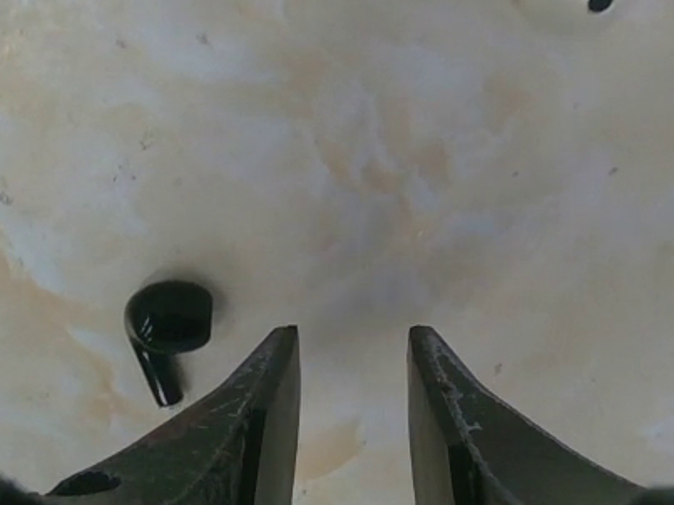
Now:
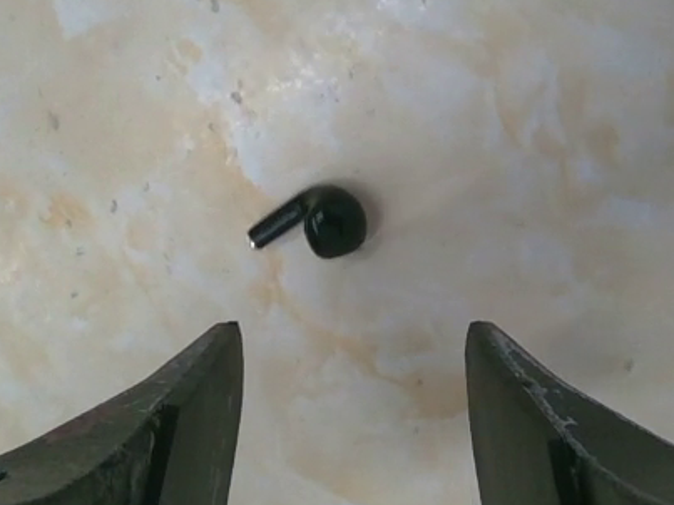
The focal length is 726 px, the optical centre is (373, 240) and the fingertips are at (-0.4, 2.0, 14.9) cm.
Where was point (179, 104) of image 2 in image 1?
out of view
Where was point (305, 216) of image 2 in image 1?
[131, 317]
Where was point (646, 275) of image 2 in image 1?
[498, 279]
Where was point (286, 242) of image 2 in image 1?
[113, 344]
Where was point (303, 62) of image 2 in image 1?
[81, 142]
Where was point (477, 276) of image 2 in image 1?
[333, 324]
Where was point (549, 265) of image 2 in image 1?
[404, 294]
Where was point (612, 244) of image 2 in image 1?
[462, 259]
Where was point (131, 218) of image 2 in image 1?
out of view
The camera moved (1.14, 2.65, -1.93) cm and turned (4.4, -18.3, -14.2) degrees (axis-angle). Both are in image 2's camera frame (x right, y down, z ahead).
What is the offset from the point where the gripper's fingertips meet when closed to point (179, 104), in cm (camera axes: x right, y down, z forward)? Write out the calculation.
Same point in image 1: out of view, so can't triangulate
Depth ≈ 18.2 cm
Right of the camera = (x − centre x) × depth / focal length = (179 − 373) × 18.2 / 726 = -4.9 cm
Down from the camera = (y − centre y) × depth / focal length = (104 − 240) × 18.2 / 726 = -3.4 cm
Offset = (right, down, depth) − fingertips = (-4.9, -3.4, 18.2) − (-0.4, 2.0, 14.9) = (-4.5, -5.4, 3.3) cm
Is that point where the fingertips would close? no
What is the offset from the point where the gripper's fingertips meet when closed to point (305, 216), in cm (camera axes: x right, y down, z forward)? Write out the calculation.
Same point in image 1: (131, 317)
Lens distortion: small
Corrected for the turn = (131, 317) rotated by (-4.4, 18.3, 14.2) degrees = (351, 337)
Parallax in y = 337 − 216 = 121 px
Pixels from centre = 337 − 240 = 97 px
Depth = (focal length × move down − pixels from centre × move ahead) / parallax = (726 × 2.65 − 97 × (-1.93)) / 121 = (1923.9 − (-187.21)) / 121 = 2111.11 / 121 = 17.4 cm
Right of the camera = (x − centre x) × depth / focal length = (305 − 373) × 17.4 / 726 = -1.6 cm
Down from the camera = (y − centre y) × depth / focal length = (216 − 240) × 17.4 / 726 = -0.6 cm
Offset = (right, down, depth) − fingertips = (-1.6, -0.6, 17.4) − (-0.4, 2.0, 14.9) = (-1.2, -2.6, 2.5) cm
Is that point where the fingertips would close? no
